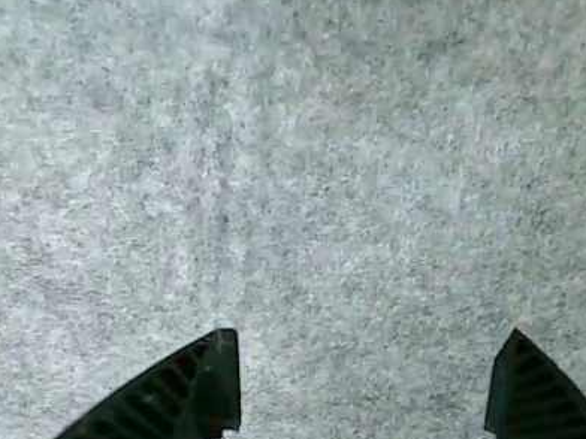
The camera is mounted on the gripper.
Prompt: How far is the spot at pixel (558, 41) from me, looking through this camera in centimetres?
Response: 17.7cm.

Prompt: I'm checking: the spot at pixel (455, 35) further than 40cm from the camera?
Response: No.

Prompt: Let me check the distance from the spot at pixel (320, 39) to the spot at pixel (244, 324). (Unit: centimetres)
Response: 8.9cm.

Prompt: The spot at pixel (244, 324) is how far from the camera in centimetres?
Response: 20.9cm.

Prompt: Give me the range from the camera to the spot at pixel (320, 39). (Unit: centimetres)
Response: 17.4cm.

